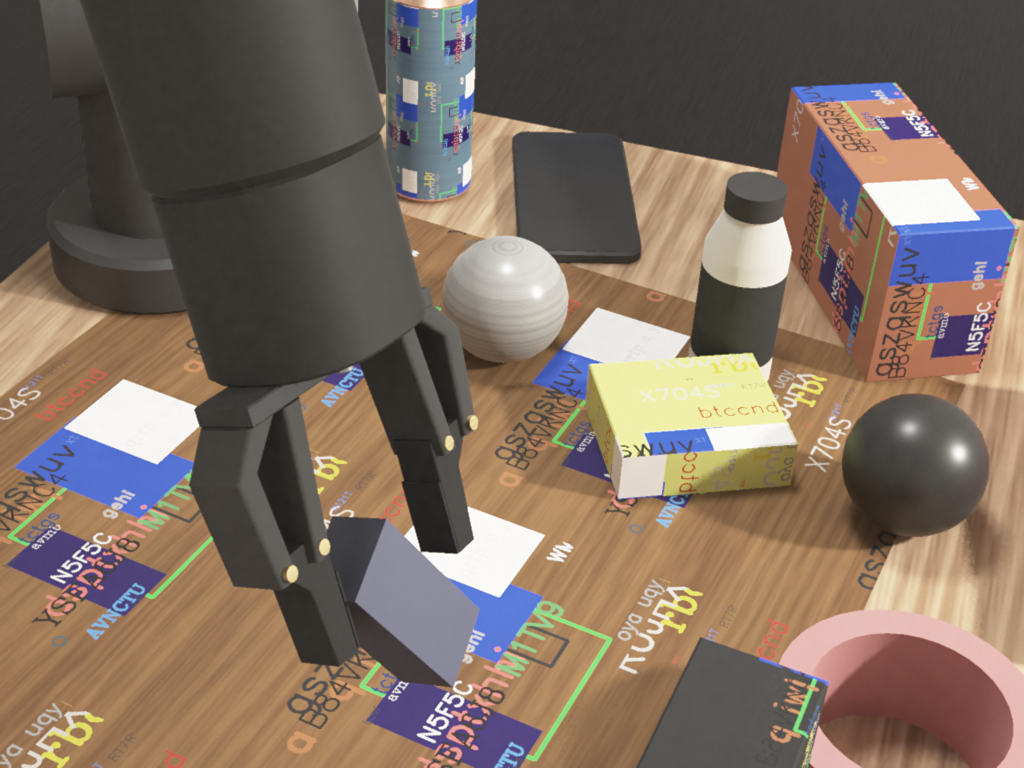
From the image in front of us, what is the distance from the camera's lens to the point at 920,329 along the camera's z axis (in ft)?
2.672

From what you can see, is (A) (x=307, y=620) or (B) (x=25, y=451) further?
(B) (x=25, y=451)

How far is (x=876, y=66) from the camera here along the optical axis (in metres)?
2.588

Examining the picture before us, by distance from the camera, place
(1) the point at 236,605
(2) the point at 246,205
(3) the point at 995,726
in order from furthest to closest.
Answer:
1. (1) the point at 236,605
2. (3) the point at 995,726
3. (2) the point at 246,205

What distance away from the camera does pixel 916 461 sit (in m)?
0.690

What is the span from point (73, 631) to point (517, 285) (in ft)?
0.902

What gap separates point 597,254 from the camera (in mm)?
908

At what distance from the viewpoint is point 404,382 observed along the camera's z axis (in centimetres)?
47.5

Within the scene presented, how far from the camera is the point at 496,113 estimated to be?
2390 millimetres

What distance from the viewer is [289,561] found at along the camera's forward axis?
42.3 cm

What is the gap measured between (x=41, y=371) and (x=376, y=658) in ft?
1.279

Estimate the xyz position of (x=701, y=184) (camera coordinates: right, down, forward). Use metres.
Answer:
(0.121, -0.128, 0.996)

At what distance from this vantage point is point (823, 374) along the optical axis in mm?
834

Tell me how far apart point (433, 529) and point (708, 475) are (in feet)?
0.906

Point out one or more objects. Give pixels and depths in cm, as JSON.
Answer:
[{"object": "box", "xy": [892, 232], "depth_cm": 78.3}, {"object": "bottle", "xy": [743, 272], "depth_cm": 77.2}]

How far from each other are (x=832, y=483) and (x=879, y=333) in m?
0.096

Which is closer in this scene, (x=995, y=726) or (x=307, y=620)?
(x=307, y=620)

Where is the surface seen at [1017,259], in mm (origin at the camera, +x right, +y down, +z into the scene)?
(306, -75, 939)
